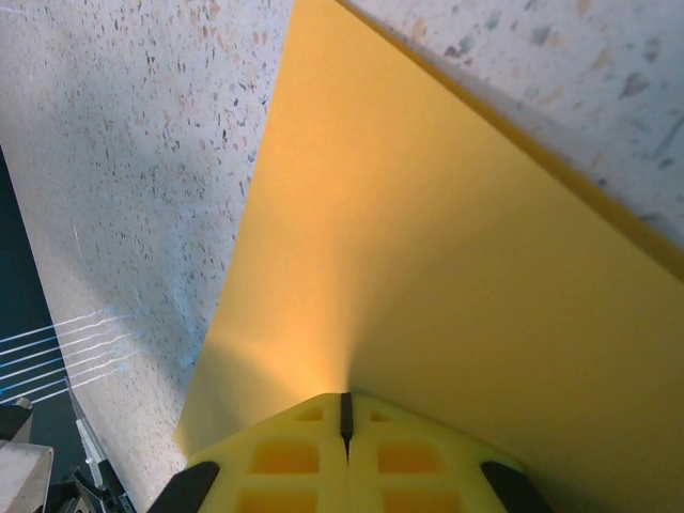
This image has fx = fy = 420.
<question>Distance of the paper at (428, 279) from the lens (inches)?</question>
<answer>2.7 inches.</answer>
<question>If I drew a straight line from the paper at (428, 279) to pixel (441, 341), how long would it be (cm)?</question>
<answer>1.1 centimetres.</answer>
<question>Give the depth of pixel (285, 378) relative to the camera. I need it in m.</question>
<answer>0.115 metres.</answer>
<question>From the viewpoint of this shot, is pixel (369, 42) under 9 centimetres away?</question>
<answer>Yes.</answer>
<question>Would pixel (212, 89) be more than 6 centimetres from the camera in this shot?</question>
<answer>Yes.</answer>
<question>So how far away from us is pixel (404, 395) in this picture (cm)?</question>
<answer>8.1 centimetres.</answer>
